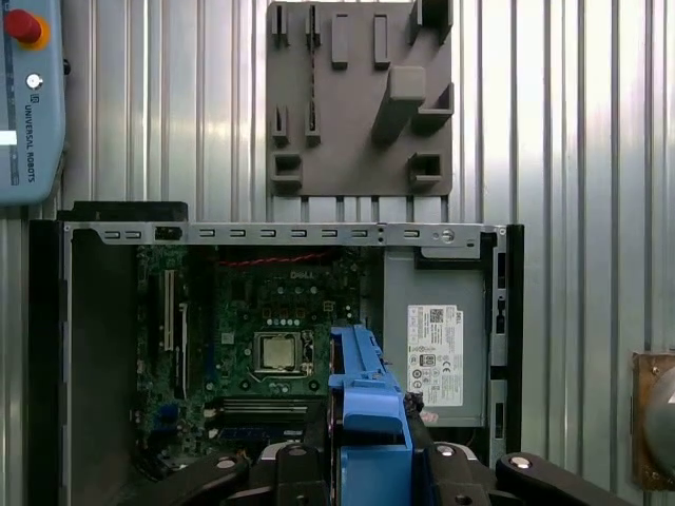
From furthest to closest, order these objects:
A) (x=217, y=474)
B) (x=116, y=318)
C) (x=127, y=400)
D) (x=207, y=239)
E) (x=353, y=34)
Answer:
1. (x=353, y=34)
2. (x=127, y=400)
3. (x=116, y=318)
4. (x=207, y=239)
5. (x=217, y=474)

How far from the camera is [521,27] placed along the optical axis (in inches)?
18.69

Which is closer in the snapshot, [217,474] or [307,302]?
[217,474]

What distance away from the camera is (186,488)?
3.69 inches

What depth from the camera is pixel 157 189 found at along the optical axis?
46.6 cm

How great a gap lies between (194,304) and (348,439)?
0.995 feet

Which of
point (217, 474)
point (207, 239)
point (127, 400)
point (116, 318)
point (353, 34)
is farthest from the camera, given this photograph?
point (353, 34)

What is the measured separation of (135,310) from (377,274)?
0.892ft

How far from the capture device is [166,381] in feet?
1.48

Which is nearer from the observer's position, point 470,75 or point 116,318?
point 116,318

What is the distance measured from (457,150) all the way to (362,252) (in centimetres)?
16.1

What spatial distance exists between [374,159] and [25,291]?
42.1cm

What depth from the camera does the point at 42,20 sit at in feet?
1.40

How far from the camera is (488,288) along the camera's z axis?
312 mm

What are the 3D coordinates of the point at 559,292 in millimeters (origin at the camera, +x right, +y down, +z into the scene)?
(255, 40, 476)

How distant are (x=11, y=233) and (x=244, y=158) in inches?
10.92

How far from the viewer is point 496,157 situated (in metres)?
0.47

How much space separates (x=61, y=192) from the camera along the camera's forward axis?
464 mm

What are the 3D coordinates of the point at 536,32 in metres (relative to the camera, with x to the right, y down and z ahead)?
(0.229, -0.260, 0.475)

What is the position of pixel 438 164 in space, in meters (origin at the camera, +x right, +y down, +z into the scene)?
(0.104, -0.096, 0.433)

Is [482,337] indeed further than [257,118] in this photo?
No

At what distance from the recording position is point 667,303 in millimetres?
477

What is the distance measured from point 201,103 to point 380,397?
43.4 cm
